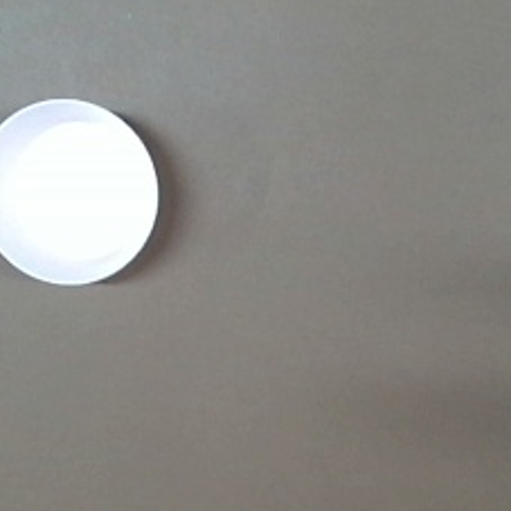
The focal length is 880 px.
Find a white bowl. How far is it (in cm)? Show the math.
Location: (66, 185)
Edge pixels: (66, 100), (66, 284)
Span in the image = 284 - 100 = 184 px
Physical span: about 12.2 cm
Depth = focal length * physical span / span in the image = 880 * 12.2 / 184 = 58.3 cm
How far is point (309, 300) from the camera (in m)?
0.619
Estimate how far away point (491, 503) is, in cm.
63.9
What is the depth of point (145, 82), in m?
0.598
